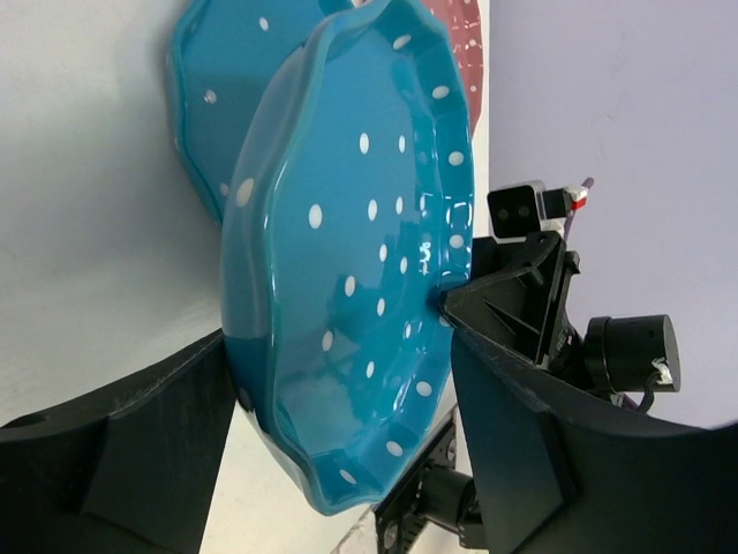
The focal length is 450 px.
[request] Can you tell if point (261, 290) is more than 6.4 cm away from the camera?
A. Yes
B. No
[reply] A. Yes
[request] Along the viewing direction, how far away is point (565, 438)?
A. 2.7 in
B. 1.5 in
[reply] A. 2.7 in
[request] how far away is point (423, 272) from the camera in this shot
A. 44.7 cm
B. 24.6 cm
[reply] B. 24.6 cm
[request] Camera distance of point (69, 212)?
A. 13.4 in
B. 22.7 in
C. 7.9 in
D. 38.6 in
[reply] C. 7.9 in
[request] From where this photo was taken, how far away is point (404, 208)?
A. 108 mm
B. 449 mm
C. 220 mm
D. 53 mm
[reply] C. 220 mm
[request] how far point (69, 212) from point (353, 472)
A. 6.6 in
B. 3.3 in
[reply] A. 6.6 in
